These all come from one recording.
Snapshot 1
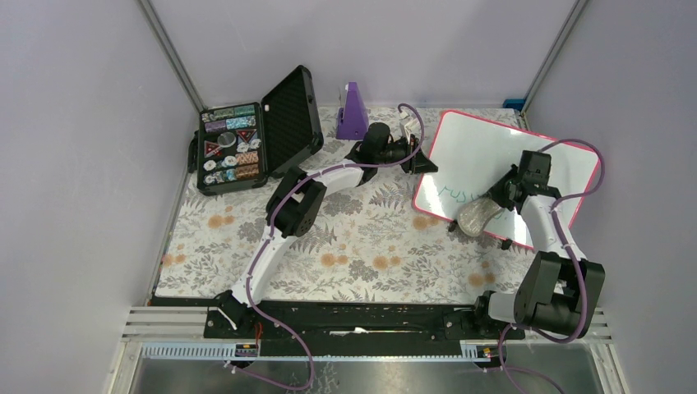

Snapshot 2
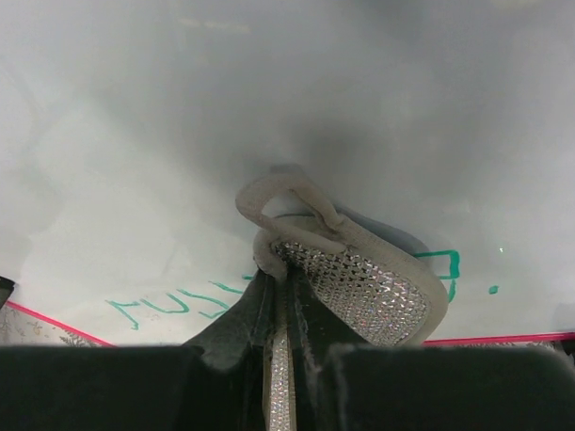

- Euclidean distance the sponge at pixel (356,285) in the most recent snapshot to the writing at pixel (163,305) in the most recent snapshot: 0.120 meters.
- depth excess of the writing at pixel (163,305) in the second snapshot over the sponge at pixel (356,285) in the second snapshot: 0.076 meters.
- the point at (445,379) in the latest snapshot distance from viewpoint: 0.032 meters.
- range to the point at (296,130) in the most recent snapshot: 0.103 meters.
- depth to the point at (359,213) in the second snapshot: 0.127 meters.
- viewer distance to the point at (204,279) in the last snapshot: 0.181 meters.
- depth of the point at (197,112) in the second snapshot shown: 0.105 meters.
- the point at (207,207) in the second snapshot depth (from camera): 0.136 meters.
